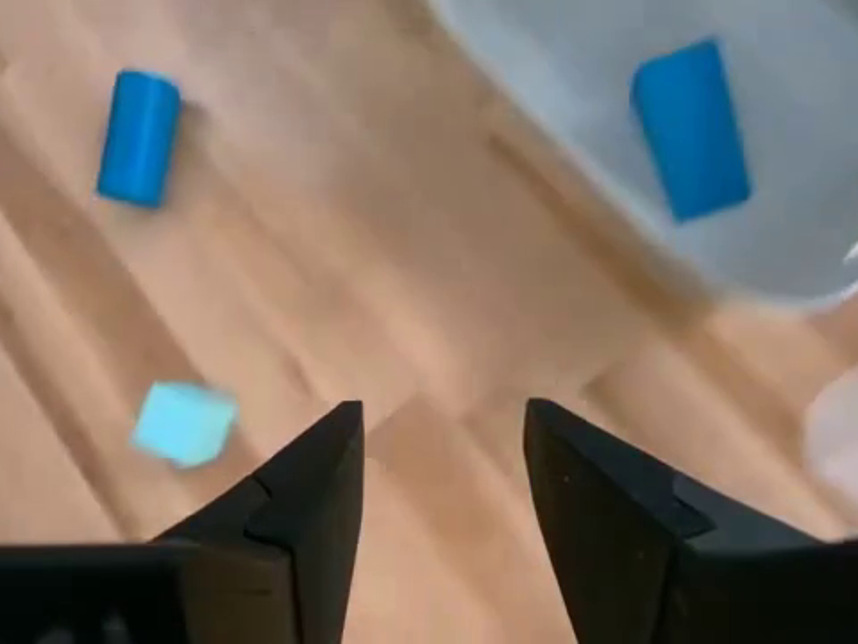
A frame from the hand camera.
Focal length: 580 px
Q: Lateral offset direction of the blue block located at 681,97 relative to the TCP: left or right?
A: right
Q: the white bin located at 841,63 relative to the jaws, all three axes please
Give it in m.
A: right: 0.170 m, up: 0.073 m, forward: 0.161 m
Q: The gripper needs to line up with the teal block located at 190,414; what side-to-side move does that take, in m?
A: left: 0.105 m
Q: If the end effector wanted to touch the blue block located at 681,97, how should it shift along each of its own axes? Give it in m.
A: right: 0.105 m, up: 0.060 m, forward: 0.156 m
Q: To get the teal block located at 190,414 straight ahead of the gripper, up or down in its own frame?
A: down
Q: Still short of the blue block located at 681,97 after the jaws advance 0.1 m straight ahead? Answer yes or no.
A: yes
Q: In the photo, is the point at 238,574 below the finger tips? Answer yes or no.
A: yes
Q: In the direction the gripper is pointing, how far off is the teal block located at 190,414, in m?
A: 0.135 m
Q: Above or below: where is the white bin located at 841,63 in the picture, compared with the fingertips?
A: above
